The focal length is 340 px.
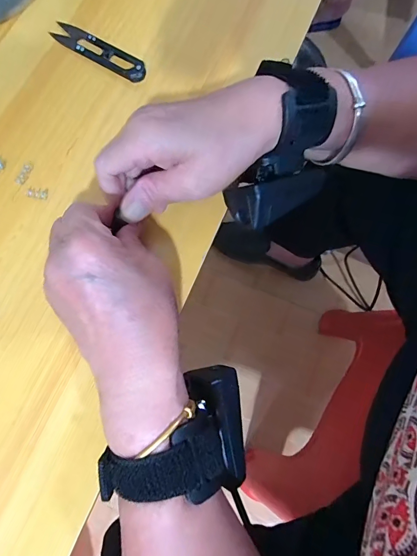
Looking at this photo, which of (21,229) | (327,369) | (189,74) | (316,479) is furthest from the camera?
(327,369)

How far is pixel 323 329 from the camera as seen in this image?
27.67 inches

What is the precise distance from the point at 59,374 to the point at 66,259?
0.091 m

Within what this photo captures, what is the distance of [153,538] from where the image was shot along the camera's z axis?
0.158m

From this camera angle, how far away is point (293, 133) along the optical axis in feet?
0.662

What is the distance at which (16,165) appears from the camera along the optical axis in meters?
0.245

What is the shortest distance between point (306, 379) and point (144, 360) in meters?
0.612

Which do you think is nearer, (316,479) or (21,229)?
(21,229)

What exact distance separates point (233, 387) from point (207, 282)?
519mm

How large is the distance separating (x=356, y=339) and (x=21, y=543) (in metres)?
0.519

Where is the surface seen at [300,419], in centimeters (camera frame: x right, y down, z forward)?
(16.4, 26.8, 69.2)

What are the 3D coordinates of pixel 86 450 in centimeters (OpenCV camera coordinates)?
(-7.4, 10.3, 19.9)

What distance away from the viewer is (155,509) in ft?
0.523

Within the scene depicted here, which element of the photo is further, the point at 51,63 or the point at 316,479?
the point at 316,479

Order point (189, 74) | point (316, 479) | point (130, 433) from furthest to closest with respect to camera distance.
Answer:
point (316, 479) → point (189, 74) → point (130, 433)

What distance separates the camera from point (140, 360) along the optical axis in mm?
165

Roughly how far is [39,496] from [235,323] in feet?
1.868

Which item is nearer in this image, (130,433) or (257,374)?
(130,433)

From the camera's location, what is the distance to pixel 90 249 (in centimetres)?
16.1

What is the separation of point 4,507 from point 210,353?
53.6cm

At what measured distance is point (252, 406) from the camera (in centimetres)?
69.7

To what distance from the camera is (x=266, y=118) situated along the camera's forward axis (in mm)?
191

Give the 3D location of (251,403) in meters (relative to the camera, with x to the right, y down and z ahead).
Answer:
(0.076, 0.245, 0.699)
